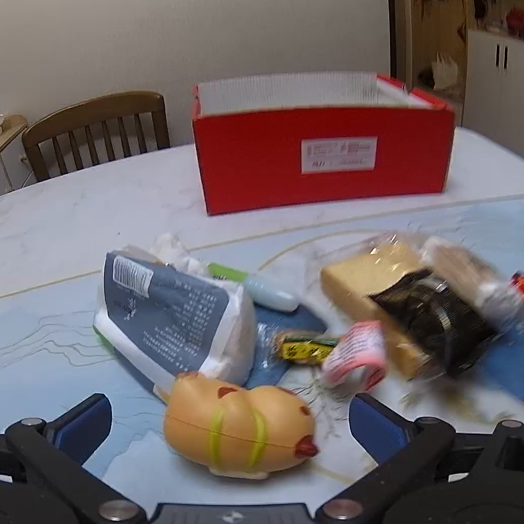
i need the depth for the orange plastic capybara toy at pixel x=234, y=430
17 cm.

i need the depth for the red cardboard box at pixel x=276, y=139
34 cm.

